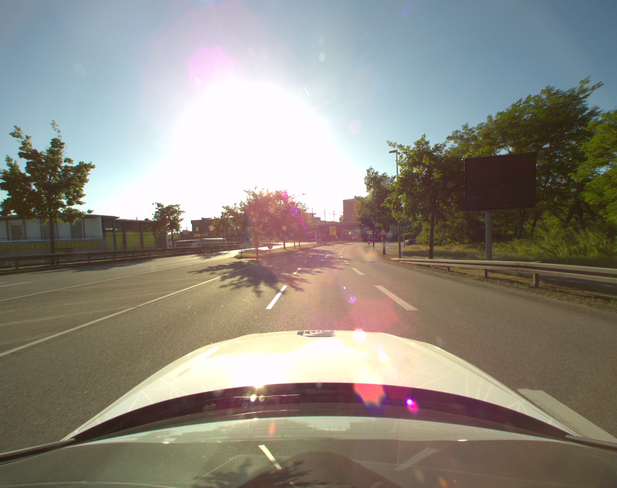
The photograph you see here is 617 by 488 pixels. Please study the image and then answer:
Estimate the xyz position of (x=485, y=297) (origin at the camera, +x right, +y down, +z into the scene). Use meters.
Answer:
(4.66, 1.46, 6.22)

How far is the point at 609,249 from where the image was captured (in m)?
10.6

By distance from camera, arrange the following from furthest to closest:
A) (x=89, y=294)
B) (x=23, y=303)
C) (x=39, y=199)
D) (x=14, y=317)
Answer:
(x=39, y=199), (x=89, y=294), (x=23, y=303), (x=14, y=317)

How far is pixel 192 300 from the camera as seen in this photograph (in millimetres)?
6269

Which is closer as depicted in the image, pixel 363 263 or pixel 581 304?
pixel 581 304

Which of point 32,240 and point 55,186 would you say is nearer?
point 55,186

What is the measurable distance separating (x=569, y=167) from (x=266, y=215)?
2612cm

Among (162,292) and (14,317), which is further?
(162,292)

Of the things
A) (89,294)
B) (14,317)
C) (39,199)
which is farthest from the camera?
(39,199)

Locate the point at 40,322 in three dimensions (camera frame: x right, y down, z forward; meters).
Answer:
(-5.37, 1.55, 4.55)

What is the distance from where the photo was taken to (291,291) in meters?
7.37

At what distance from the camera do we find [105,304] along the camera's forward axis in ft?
19.1

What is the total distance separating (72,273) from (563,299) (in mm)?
19515

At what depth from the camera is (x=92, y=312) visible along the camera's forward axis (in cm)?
522

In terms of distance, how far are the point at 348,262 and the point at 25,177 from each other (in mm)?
21353

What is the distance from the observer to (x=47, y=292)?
7250mm

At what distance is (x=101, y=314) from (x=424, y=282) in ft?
31.2

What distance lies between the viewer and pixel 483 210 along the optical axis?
31.2 ft

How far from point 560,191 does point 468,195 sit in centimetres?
2245

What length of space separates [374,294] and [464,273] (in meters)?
5.51

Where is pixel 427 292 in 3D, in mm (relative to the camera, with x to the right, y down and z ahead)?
(3403, 1473, 6848)

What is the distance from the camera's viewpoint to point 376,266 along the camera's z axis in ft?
47.9

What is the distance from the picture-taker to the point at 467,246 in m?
23.1
